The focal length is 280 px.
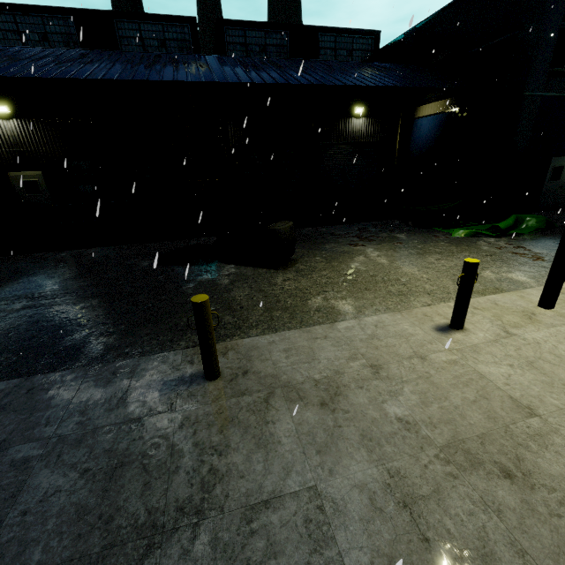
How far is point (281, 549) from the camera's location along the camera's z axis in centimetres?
212

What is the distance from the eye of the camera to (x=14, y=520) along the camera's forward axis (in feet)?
7.75

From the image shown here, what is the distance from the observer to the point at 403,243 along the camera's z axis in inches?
400

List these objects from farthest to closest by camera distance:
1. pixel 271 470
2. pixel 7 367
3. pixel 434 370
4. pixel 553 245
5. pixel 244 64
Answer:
pixel 244 64, pixel 553 245, pixel 7 367, pixel 434 370, pixel 271 470

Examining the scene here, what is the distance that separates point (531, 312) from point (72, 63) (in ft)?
54.8

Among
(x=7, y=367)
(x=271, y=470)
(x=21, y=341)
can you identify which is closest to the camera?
(x=271, y=470)

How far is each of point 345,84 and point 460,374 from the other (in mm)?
12140

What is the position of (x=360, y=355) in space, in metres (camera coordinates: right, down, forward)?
(1.16, 1.08, 4.20)

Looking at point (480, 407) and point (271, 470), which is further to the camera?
point (480, 407)

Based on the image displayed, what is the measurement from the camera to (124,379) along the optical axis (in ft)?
12.8

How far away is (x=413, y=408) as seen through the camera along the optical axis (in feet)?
10.7

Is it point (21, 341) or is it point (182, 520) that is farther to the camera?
point (21, 341)

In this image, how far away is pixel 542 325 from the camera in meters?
4.75

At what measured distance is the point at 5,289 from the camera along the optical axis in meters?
7.50

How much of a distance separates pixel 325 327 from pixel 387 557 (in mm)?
3107

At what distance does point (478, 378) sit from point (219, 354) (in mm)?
3577

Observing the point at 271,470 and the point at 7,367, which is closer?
the point at 271,470

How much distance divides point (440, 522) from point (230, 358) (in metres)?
2.93

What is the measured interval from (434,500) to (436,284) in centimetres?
530

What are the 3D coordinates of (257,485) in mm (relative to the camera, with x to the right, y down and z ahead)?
(-227, 1835, 2547)

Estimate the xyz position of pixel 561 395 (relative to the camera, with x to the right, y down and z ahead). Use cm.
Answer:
(331, 135, 336)

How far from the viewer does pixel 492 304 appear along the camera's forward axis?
5484 millimetres

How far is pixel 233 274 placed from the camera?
25.7ft
